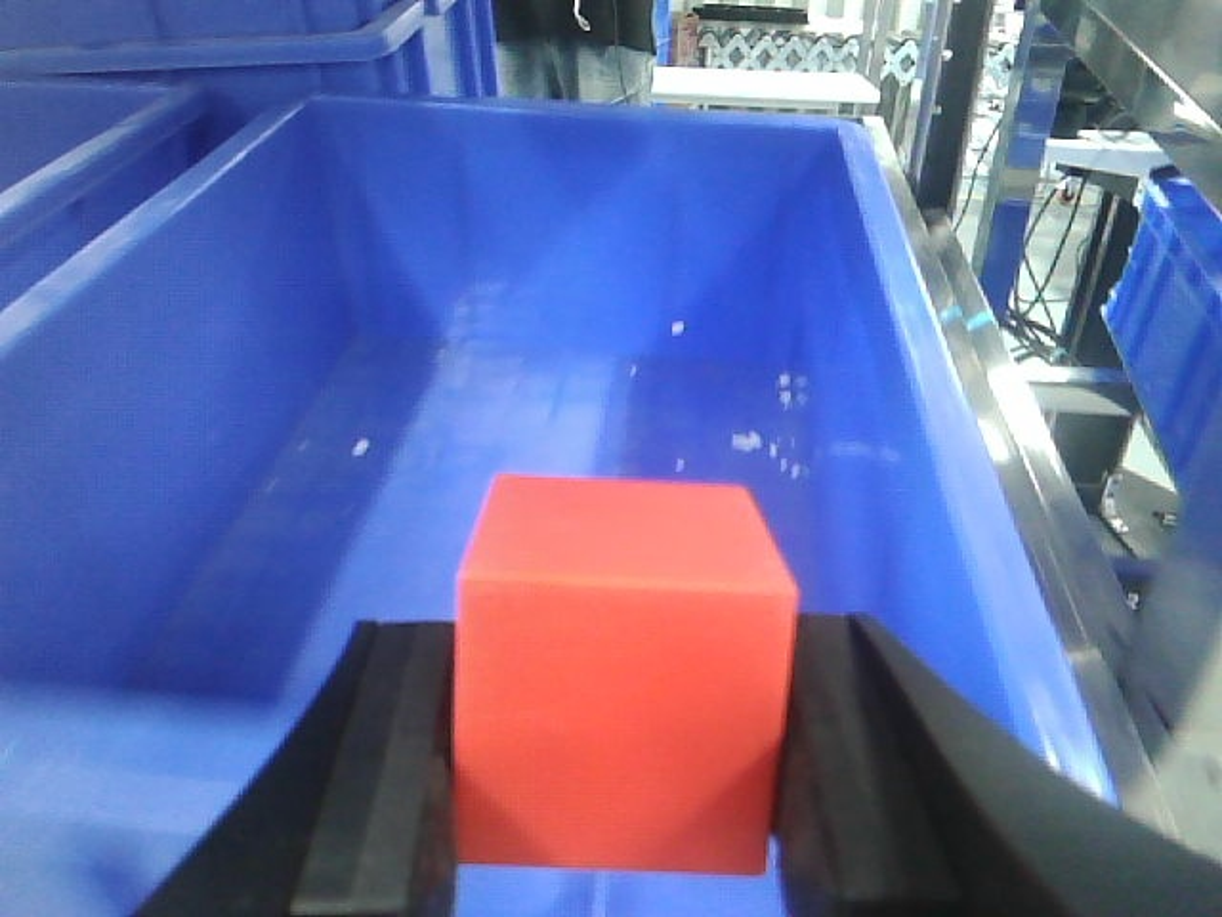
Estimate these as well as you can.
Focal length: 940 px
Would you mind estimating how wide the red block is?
About 35 mm.
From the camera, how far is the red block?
About 96 mm.
